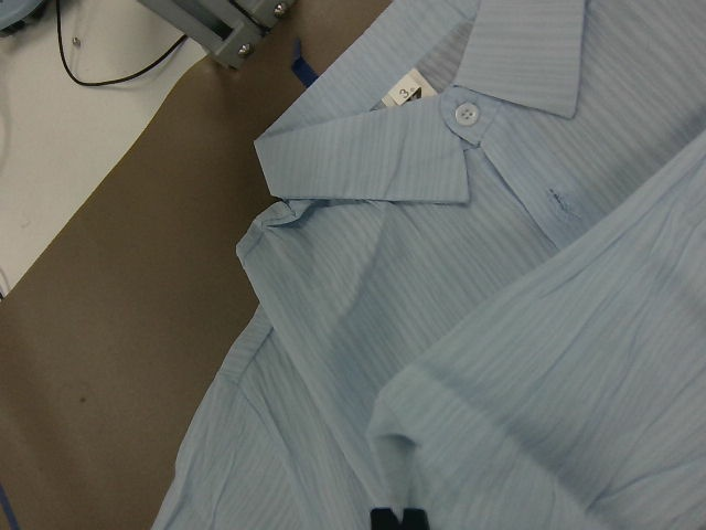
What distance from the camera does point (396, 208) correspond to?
11.38 inches

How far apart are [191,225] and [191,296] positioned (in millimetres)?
48

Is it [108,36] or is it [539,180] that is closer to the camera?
[539,180]

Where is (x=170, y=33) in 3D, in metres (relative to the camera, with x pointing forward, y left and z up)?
(0.500, 0.181, 0.226)

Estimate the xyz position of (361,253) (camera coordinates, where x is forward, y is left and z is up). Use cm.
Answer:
(29.5, -0.4, 0.6)

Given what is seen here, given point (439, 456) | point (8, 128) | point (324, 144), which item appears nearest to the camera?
point (439, 456)

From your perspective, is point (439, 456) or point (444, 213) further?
point (444, 213)

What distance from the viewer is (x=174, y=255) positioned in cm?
34.9

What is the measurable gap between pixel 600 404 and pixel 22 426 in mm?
413

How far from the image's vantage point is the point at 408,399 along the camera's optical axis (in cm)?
21.2

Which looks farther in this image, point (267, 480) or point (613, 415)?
point (267, 480)

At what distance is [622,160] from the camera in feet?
0.804

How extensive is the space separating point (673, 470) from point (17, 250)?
634 millimetres

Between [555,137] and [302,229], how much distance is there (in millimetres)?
150

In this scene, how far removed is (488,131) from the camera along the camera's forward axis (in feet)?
0.888

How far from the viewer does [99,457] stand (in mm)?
365

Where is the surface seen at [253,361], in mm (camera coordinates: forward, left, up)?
(320, 63, -62)

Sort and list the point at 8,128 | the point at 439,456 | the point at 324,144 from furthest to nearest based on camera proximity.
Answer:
the point at 8,128 > the point at 324,144 > the point at 439,456

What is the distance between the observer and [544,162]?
0.849 ft

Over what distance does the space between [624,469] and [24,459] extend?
0.418 metres

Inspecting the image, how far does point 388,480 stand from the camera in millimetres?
188

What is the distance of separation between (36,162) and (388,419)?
543 millimetres

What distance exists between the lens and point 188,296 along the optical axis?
34.3 centimetres
